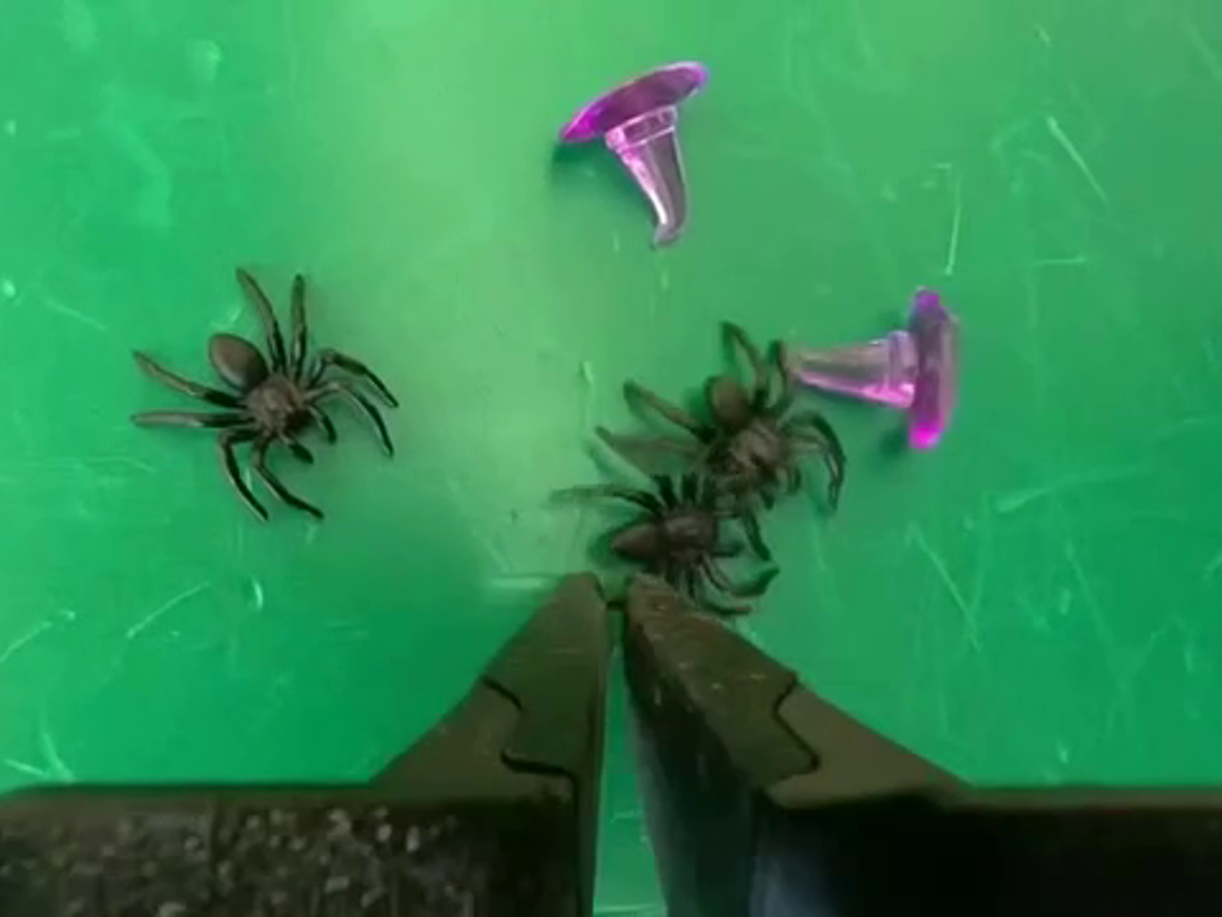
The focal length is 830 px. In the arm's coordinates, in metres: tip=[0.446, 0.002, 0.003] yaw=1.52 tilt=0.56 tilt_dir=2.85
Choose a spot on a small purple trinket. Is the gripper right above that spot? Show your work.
Small purple trinket: at (630, 115)
Going straight down, the gripper lands at: (607, 610)
Error right in the picture ≈ 0.003 m
Error up in the picture ≈ 0.071 m
Picture right, in the arm's axes = (cos(yaw), sin(yaw)) = (cos(1.52), sin(1.52)) = (0.051, 0.999)
Picture up, in the arm's axes = (-sin(yaw), cos(yaw)) = (-0.999, 0.051)
Move = error right * picture right + error up * picture up = 0.003 * (0.051, 0.999) + 0.071 * (-0.999, 0.051) = (-0.071, 0.007) m
New position = tip + move = (0.446, 0.002) + (-0.071, 0.007) = (0.375, 0.009) m
Distance to move = sqrt((-0.071)^2 + 0.007^2) = 0.071 m
Lined up (within 0.02 m)? 0.071 >= 0.02, so no
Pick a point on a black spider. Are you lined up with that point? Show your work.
Black spider: at (281, 380)
Going straight down, the gripper lands at: (607, 610)
Error right in the picture ≈ -0.045 m
Error up in the picture ≈ 0.030 m
Picture right, in the arm's axes = (cos(yaw), sin(yaw)) = (cos(1.52), sin(1.52)) = (0.051, 0.999)
Picture up, in the arm's axes = (-sin(yaw), cos(yaw)) = (-0.999, 0.051)
Move = error right * picture right + error up * picture up = -0.045 * (0.051, 0.999) + 0.030 * (-0.999, 0.051) = (-0.032, -0.043) m
New position = tip + move = (0.446, 0.002) + (-0.032, -0.043) = (0.414, -0.041) m
Distance to move = sqrt((-0.032)^2 + (-0.043)^2) = 0.054 m
Lined up (within 0.02 m)? 0.054 >= 0.02, so no
